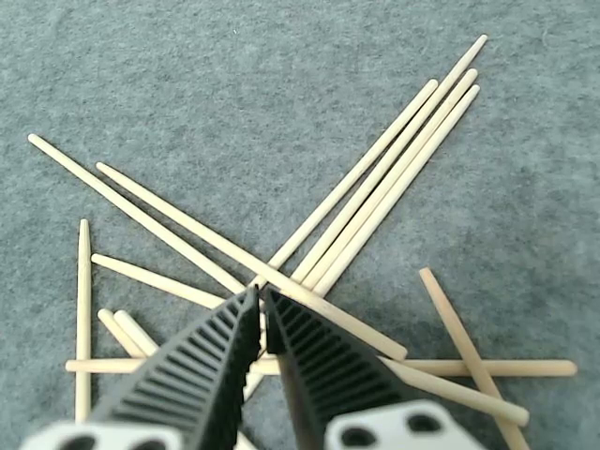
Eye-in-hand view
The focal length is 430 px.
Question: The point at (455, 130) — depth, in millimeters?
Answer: Around 194 mm.

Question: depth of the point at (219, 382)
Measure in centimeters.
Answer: Close to 8.7 cm.

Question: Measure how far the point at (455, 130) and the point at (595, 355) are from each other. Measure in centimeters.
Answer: My estimate is 10.4 cm.

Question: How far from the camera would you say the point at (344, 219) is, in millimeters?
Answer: Around 177 mm.

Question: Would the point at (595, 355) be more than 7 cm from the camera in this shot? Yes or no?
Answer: yes

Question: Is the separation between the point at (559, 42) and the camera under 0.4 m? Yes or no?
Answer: yes

